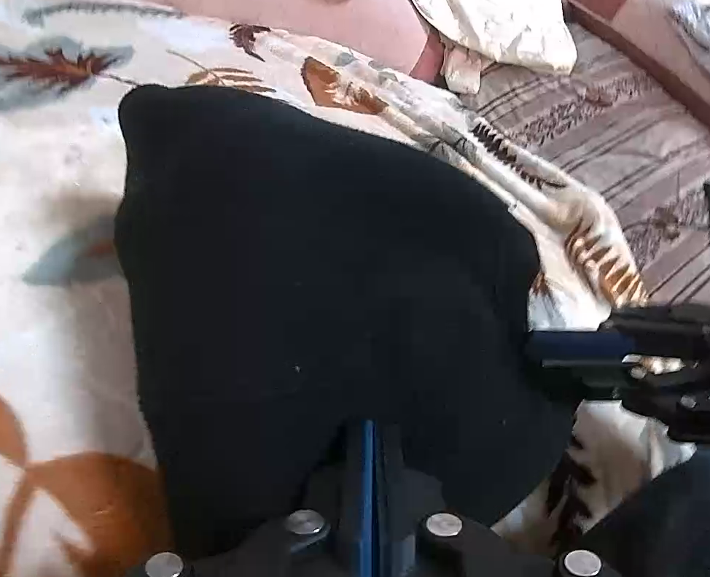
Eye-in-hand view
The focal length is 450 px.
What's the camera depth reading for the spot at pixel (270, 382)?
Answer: Around 10.9 centimeters.
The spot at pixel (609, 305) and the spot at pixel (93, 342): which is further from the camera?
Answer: The spot at pixel (609, 305).
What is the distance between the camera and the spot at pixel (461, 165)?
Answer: Around 44.9 centimeters.
